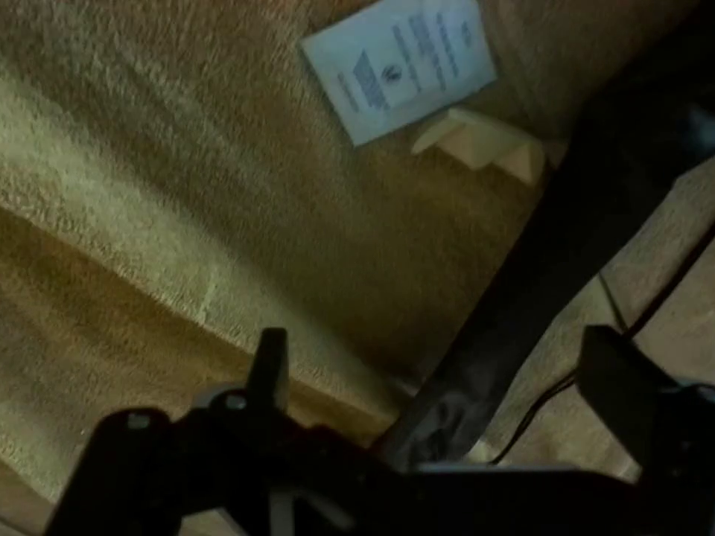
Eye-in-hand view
(1) How far is pixel (x=340, y=266) located from pixel (x=627, y=300)?
[a] 0.105 metres [b] 0.223 metres [c] 0.049 metres
Solution: [b]
(2) Camera-to-pixel (x=340, y=266) range?
[a] 0.343 metres [b] 1.602 metres [c] 3.462 metres [d] 0.741 metres
Solution: [a]
(3) From the camera's point of view, which is nearer: pixel (x=33, y=436) or pixel (x=613, y=80)?
[a] pixel (x=33, y=436) [b] pixel (x=613, y=80)
Solution: [b]
(4) So how far away from us is pixel (x=627, y=300) in this picture?
[a] 0.190 metres [b] 0.087 metres [c] 0.901 metres [d] 0.414 metres
Solution: [d]
(5) Checking: how far is pixel (x=185, y=425) from my camera right now?
[a] 0.244 metres [b] 0.113 metres
Solution: [b]
(6) How far is pixel (x=381, y=187) from me, looking through this camera?
[a] 0.560 metres [b] 0.309 metres
Solution: [b]
